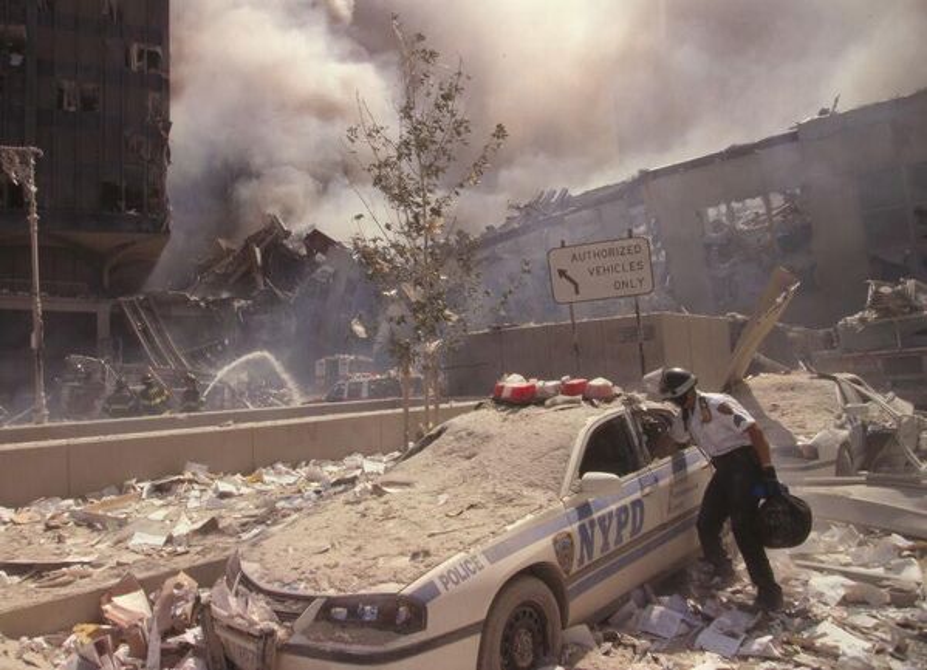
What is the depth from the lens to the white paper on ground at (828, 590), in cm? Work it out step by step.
Edge pixels: (809, 577), (844, 595)
Real span across the view: about 25.3 cm
Span in the image = sqrt((844 - 809)^2 + (595 - 577)^2) = 39 px
Focal length: about 760 px
Distance from the camera = focal length * real span / span in the image = 760 * 25.3 / 39 = 493.0 cm
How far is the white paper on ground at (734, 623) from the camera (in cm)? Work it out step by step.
Edge pixels: (709, 626), (758, 618)
Real span across the view: about 28.7 cm
Span in the image = sqrt((758 - 709)^2 + (626 - 618)^2) = 50 px
Distance from the camera = focal length * real span / span in the image = 760 * 28.7 / 50 = 436.2 cm
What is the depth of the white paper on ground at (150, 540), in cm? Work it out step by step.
Edge pixels: (129, 540), (166, 541)
Real span across the view: about 30.8 cm
Span in the image = sqrt((166 - 129)^2 + (541 - 540)^2) = 37 px
Distance from the camera = focal length * real span / span in the image = 760 * 30.8 / 37 = 632.6 cm
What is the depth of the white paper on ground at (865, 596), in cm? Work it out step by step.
Edge pixels: (843, 594), (889, 598)
Real span across the view: about 28.4 cm
Span in the image = sqrt((889 - 843)^2 + (598 - 594)^2) = 46 px
Distance from the camera = focal length * real span / span in the image = 760 * 28.4 / 46 = 469.2 cm
